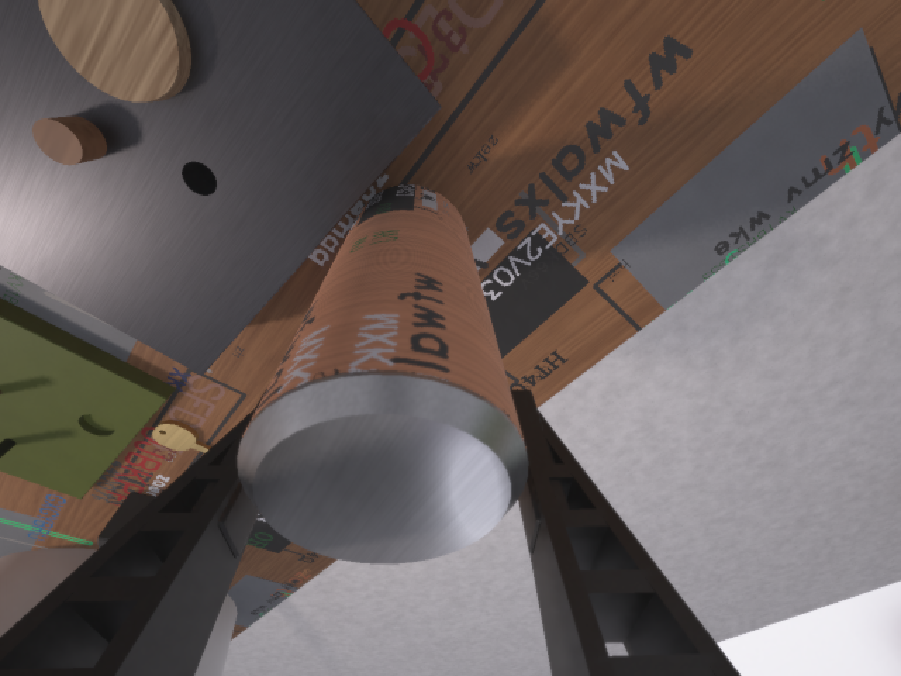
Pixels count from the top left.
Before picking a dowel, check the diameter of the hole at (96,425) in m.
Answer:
0.019 metres.
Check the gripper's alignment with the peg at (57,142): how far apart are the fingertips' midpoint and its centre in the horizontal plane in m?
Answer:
0.113 metres.
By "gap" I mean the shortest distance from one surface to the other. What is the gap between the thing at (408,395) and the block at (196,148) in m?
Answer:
0.005 metres.
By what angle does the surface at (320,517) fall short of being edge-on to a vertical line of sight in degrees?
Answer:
90 degrees.
